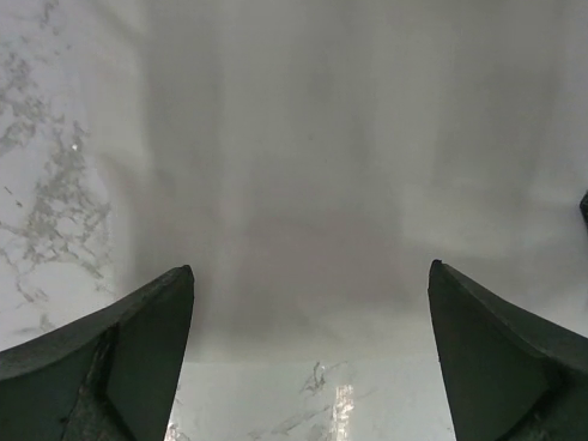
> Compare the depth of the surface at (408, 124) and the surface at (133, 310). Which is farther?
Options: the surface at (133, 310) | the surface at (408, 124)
the surface at (408, 124)
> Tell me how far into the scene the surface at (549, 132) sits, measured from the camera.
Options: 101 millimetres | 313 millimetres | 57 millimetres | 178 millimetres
178 millimetres
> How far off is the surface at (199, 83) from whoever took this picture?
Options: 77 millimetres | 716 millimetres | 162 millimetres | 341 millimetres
162 millimetres
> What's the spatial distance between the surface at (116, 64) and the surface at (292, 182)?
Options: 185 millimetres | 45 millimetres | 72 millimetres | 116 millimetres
72 millimetres
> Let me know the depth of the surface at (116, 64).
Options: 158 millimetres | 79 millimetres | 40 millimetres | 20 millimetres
158 millimetres
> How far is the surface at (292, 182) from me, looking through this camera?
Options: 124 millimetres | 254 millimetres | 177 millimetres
177 millimetres
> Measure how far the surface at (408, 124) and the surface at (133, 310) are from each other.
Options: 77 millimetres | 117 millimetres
117 millimetres
